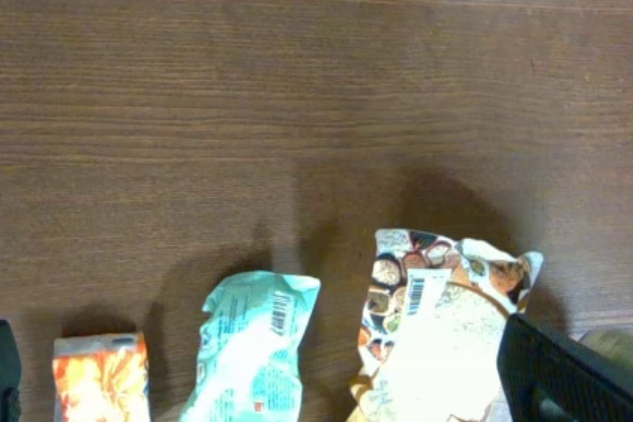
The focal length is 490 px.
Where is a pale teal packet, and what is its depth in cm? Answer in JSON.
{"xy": [242, 406], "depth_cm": 28.7}
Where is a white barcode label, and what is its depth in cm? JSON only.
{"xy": [282, 299], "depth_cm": 29.0}
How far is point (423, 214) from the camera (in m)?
0.351
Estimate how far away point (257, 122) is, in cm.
32.0
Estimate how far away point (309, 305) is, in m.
0.295
